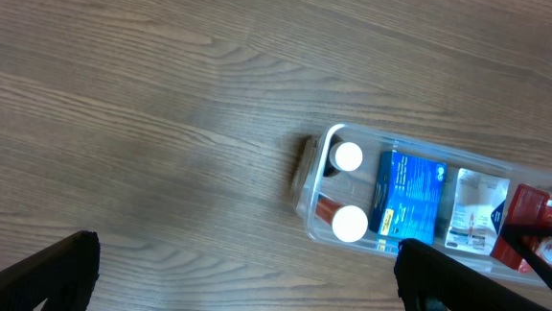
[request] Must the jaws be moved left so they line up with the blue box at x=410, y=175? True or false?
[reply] false
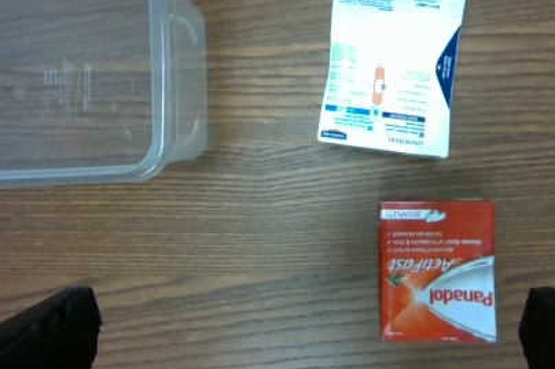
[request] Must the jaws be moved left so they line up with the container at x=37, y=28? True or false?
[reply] true
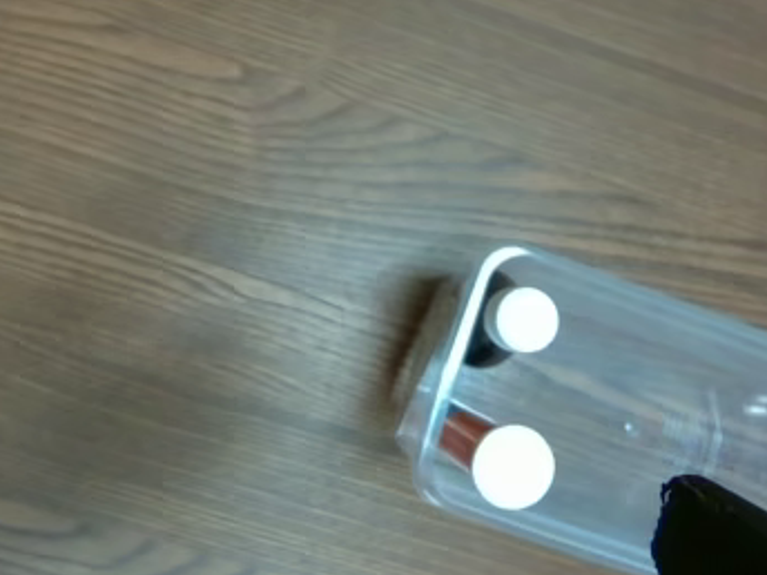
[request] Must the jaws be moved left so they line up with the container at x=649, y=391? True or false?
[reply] false
